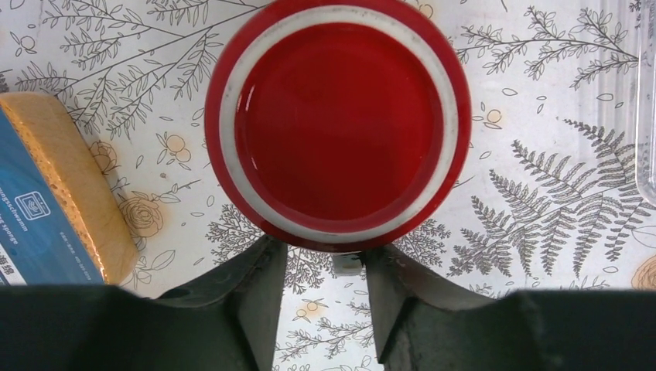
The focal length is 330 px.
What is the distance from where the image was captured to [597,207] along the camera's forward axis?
0.637ft

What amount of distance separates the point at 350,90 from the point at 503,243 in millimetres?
154

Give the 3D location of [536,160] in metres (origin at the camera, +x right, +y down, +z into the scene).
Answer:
(0.116, -0.016, 0.186)

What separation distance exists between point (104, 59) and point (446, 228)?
210mm

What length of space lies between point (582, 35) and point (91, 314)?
0.221 metres

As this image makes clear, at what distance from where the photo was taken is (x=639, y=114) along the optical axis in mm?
177

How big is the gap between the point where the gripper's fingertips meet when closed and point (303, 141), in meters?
0.055

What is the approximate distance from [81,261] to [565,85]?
0.882 ft

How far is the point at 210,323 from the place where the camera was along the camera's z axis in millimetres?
53

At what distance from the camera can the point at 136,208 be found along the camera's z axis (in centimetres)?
19.6

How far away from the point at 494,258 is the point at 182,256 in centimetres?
19.4

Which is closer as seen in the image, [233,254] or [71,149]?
[71,149]

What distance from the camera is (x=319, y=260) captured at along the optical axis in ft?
0.676

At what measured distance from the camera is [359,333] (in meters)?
0.223

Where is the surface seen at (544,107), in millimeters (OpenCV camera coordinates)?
(116, -44, 177)

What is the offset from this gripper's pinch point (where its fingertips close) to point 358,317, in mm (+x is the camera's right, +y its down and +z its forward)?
(21, 66, 70)

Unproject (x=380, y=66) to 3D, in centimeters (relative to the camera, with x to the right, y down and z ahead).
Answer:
(1.6, -3.7, 10.1)

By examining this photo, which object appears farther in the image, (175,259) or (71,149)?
(175,259)

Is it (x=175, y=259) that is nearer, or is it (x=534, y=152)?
(x=534, y=152)

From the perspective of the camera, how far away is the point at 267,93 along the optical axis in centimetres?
10.4

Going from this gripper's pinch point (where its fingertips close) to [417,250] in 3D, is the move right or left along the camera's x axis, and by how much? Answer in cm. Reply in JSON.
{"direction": "right", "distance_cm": 5.6}

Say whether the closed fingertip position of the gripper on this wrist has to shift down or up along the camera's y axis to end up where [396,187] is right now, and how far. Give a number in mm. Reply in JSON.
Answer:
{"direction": "up", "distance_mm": 19}

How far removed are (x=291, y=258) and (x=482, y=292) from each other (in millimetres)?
125

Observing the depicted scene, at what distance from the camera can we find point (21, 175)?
15.6 centimetres

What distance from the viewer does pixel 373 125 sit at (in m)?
0.105
